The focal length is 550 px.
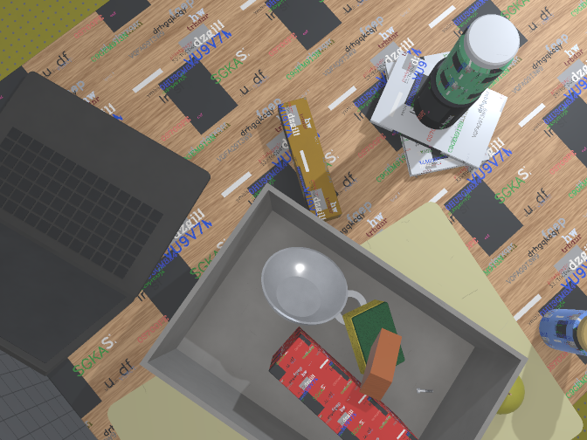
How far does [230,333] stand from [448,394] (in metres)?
0.332

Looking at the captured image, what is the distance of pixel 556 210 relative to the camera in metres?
0.848

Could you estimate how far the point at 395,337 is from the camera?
26.61 inches

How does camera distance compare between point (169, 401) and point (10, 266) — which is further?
point (169, 401)

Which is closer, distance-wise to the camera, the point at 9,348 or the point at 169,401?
the point at 9,348

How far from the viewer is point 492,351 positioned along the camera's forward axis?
74.1 cm

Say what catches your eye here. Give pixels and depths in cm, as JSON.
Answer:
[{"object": "box", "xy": [308, 159], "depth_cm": 81.6}, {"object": "laptop", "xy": [52, 224], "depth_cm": 82.8}, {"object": "book", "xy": [446, 141], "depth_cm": 83.7}, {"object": "jar", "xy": [582, 332], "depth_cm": 70.2}]

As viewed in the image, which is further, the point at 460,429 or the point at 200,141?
the point at 200,141

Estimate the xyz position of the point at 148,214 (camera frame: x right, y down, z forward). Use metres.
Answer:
(-0.214, -0.008, 0.831)

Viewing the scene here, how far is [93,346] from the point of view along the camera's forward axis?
817mm

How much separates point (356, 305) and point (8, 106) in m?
0.605

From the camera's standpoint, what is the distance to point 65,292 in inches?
29.71

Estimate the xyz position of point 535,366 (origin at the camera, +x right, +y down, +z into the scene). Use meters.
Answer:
(0.363, 0.220, 0.816)

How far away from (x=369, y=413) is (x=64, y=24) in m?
1.695

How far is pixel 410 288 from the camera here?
2.235ft

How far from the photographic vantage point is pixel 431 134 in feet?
2.751

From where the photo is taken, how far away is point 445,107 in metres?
0.746

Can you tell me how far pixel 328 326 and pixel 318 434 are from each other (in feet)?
0.504
